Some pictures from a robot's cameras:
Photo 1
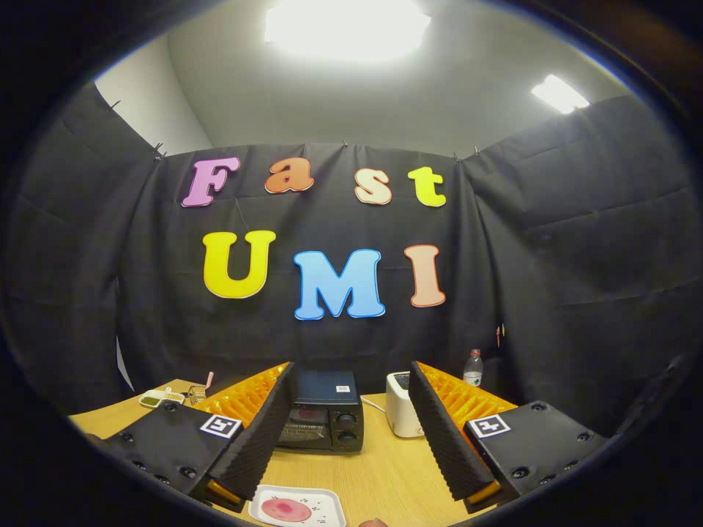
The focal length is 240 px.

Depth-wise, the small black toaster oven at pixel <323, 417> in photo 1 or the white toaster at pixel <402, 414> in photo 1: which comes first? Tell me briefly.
It's the small black toaster oven.
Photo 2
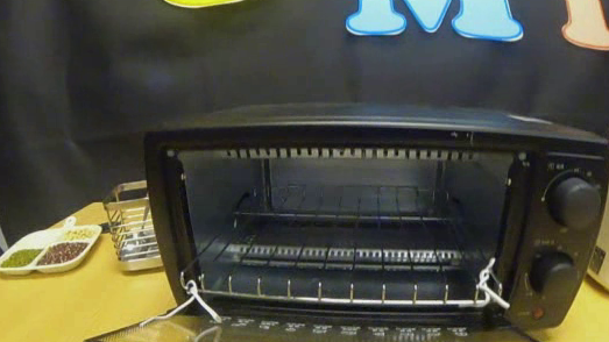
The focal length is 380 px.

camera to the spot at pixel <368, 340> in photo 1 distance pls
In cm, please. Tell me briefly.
Around 90.1 cm.
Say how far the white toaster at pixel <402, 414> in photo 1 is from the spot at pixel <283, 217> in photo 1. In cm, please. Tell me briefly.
I'd say 93.7 cm.
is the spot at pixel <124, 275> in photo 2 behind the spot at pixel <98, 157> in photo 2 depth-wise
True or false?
false
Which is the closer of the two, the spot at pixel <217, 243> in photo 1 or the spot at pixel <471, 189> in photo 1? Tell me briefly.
It's the spot at pixel <217, 243> in photo 1.
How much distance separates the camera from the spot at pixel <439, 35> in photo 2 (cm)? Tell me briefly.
Estimated at 67.2 cm.
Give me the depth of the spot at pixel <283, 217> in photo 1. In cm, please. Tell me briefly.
99.8 cm, roughly.
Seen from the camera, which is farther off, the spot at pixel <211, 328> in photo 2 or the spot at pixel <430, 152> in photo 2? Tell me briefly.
My answer is the spot at pixel <211, 328> in photo 2.
